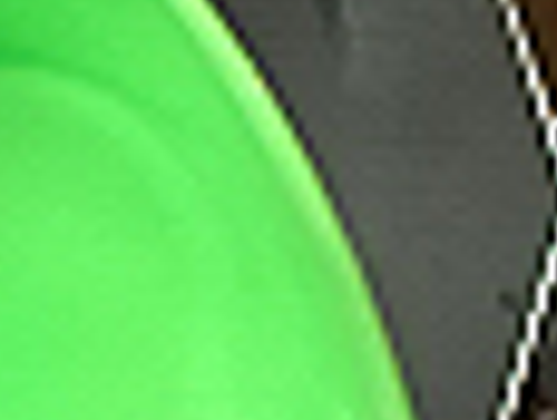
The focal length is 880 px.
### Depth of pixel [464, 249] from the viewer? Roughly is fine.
Somewhere near 50 cm.

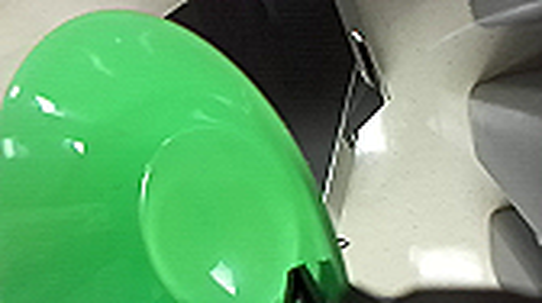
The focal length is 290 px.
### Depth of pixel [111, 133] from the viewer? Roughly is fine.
Somewhere near 17 cm.

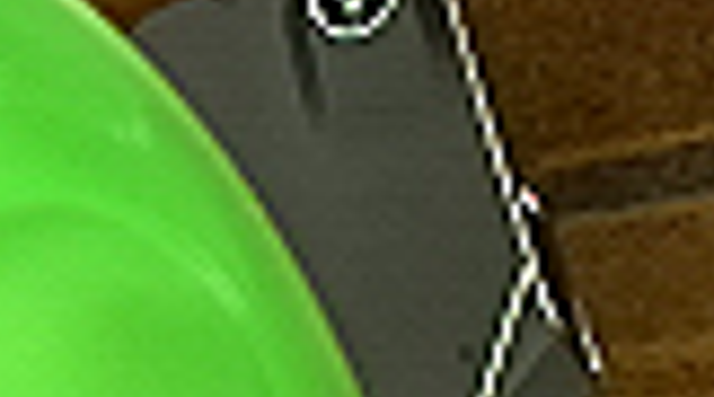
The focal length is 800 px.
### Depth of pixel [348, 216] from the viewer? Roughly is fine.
Somewhere near 49 cm.

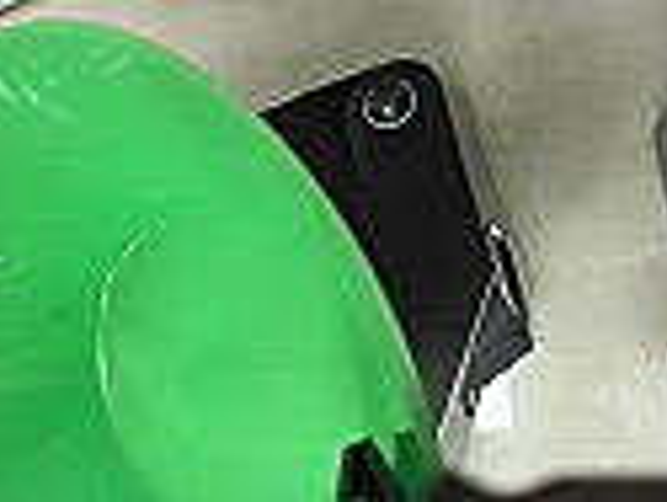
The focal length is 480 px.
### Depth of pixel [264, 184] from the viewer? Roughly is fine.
Somewhere near 15 cm.

